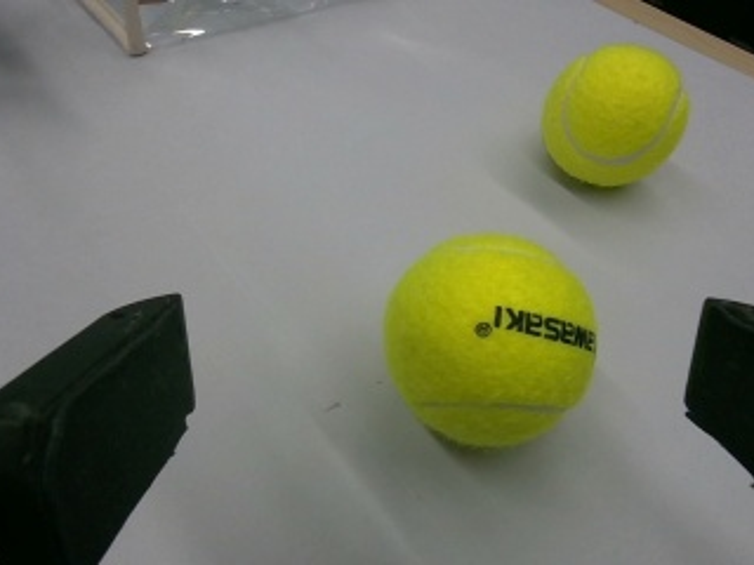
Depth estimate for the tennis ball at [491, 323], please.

13.6 centimeters.

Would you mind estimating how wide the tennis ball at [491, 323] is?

6.1 centimeters.

